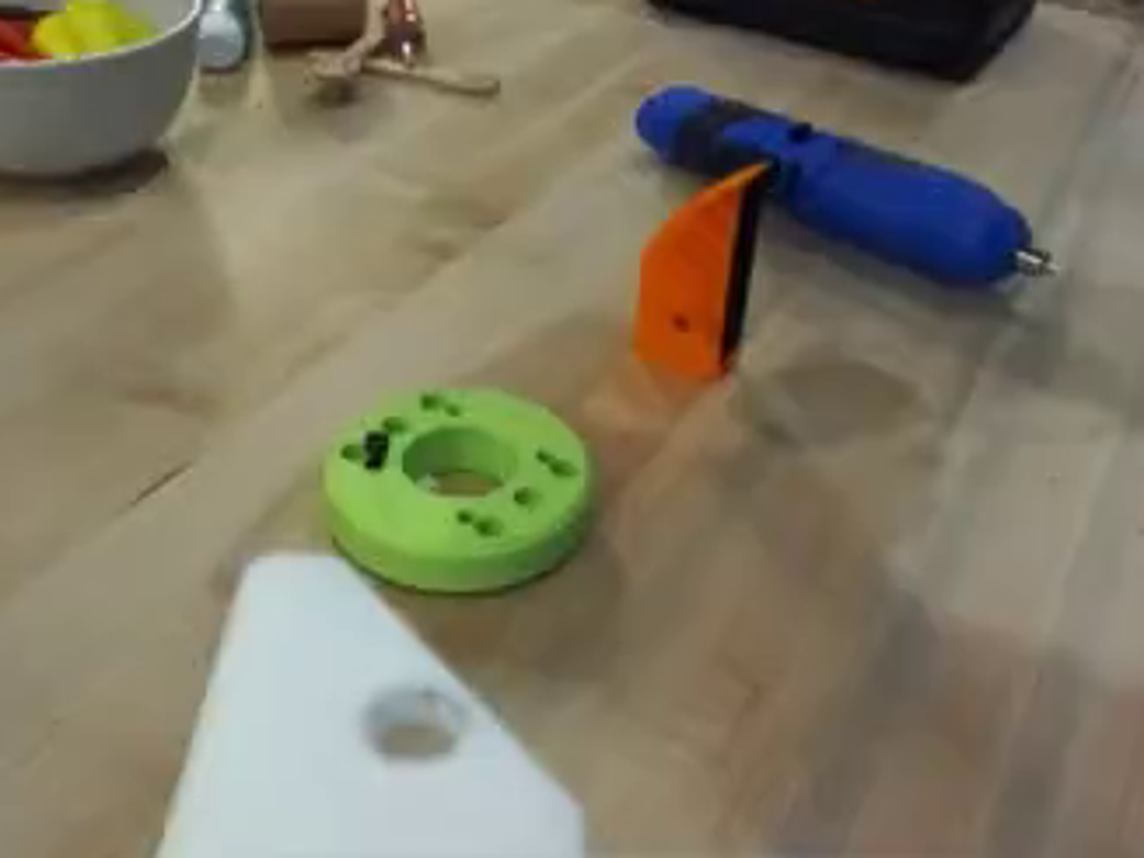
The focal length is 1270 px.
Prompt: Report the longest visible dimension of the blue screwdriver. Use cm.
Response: 21.5

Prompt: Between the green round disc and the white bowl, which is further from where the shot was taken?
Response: white bowl

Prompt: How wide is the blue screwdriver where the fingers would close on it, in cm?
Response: 4.2

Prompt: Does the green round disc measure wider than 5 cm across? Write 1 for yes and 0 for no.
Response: 1

